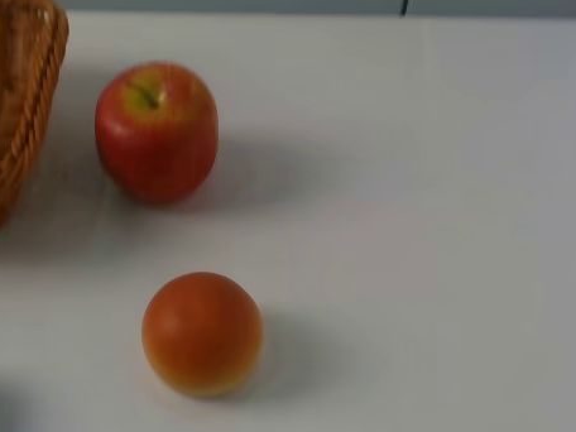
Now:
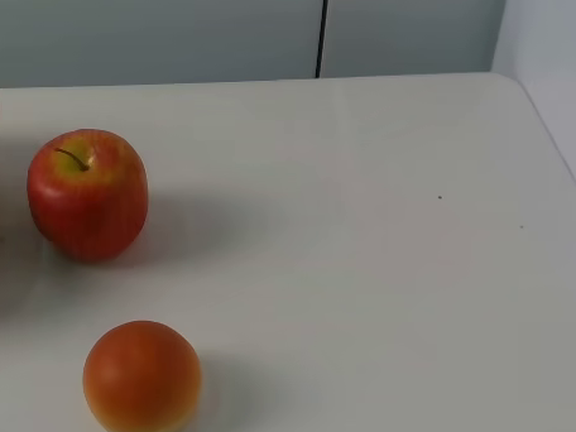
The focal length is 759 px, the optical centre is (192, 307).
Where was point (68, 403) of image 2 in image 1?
[126, 350]
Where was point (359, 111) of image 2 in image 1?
[451, 55]
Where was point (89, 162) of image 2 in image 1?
[159, 99]
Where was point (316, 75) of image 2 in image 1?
[402, 13]
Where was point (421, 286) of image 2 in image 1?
[504, 252]
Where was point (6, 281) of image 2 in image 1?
[69, 218]
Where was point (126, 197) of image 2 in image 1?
[197, 139]
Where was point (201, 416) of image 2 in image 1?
[260, 374]
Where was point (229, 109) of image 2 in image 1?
[310, 46]
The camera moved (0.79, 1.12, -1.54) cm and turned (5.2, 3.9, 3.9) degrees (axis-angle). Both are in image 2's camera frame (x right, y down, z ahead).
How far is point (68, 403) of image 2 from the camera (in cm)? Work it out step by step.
In image 1: (126, 350)
Lens distortion: small
Without the rotation = (126, 350) rotated by (-5.2, -3.9, -3.9) degrees = (78, 427)
Disparity in y = 427 - 403 = 24 px
Pixels from centre = 427 - 307 = 120 px
Depth = (focal length * move down - pixels from centre * move ahead) / disparity = (759 * 1.12 - 120 * (-1.54)) / 24 = (850.08 - (-184.8)) / 24 = 1034.88 / 24 = 43.1 cm
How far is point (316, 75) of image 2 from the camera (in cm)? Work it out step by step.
In image 1: (402, 13)
Lens distortion: small
Without the rotation = (402, 13) rotated by (-5.2, -3.9, -3.9) degrees = (325, 82)
Disparity in x = 325 - 316 = 9 px, too small to triangulate
Depth: about 76.8 cm
